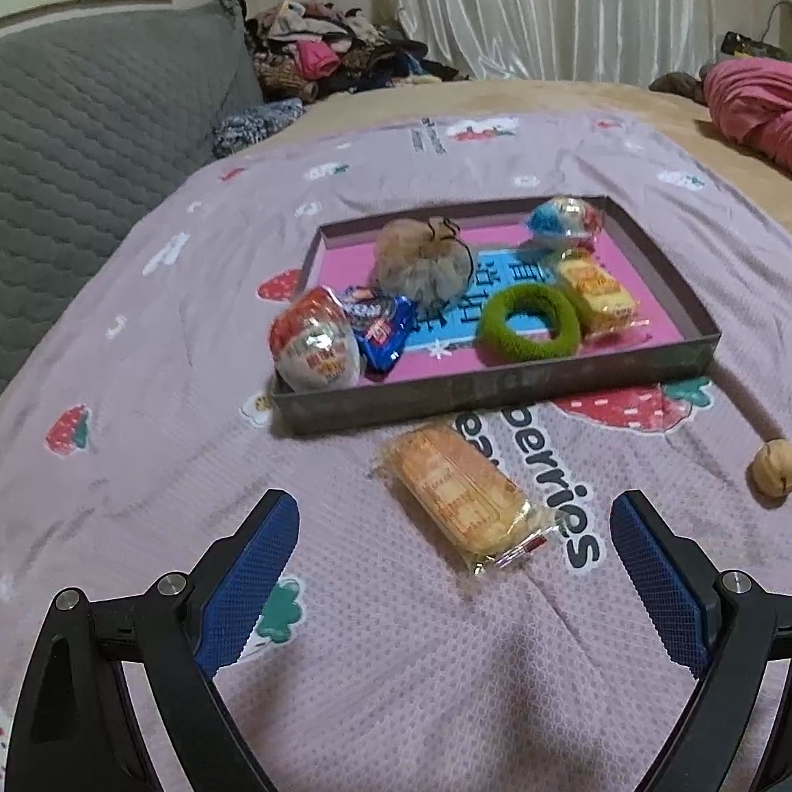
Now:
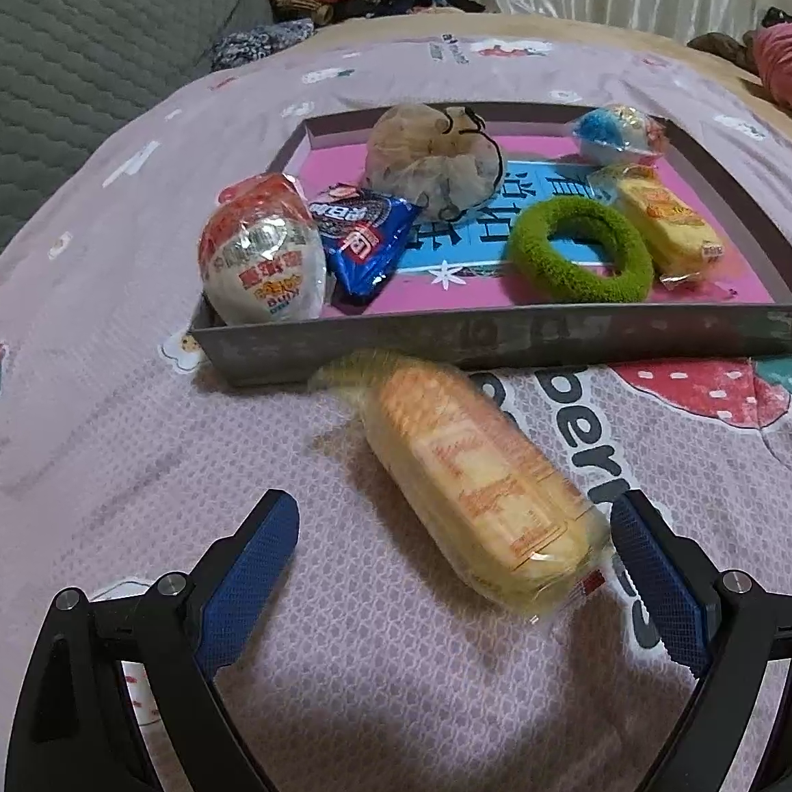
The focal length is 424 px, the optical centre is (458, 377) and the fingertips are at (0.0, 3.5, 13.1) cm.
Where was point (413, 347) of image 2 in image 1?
[420, 399]
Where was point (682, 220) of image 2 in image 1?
[602, 291]
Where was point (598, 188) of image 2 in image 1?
[546, 268]
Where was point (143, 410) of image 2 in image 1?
[232, 452]
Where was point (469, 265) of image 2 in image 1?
[454, 341]
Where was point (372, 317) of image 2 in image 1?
[391, 383]
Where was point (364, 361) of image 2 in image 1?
[388, 412]
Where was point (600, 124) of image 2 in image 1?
[545, 217]
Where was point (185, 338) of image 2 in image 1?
[258, 402]
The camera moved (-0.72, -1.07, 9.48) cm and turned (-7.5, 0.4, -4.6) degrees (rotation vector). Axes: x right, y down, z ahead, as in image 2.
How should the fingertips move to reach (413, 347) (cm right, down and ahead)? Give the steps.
Match in image 1: (420, 399)
Lens distortion: small
Corrected for the turn = (420, 399) rotated by (7.5, -0.4, 4.6) degrees = (418, 340)
Shift in y = 340 - 347 = -7 px, too small to triangulate
Depth ~ 16.2 cm
Right of the camera = (x - centre x) * depth / focal length = (413 - 458) * 16.2 / 424 = -1.7 cm
Down from the camera = (y - centre y) * depth / focal length = (347 - 377) * 16.2 / 424 = -1.1 cm
Offset = (right, down, depth) - fingertips = (-1.7, -1.1, 16.2) - (0.0, 3.5, 13.1) = (-1.7, -4.6, 3.1) cm
Between the fingers? no
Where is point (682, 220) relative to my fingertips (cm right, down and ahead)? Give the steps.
Match in image 1: (602, 291)
Lens distortion: too large to triangulate
Depth ~ 18.7 cm
Right of the camera ~ 11.6 cm
Down from the camera ~ -8.2 cm
Offset = (right, down, depth) - fingertips = (11.6, -8.2, 18.7) - (0.0, 3.5, 13.1) = (11.6, -11.7, 5.6) cm
Between the fingers? no
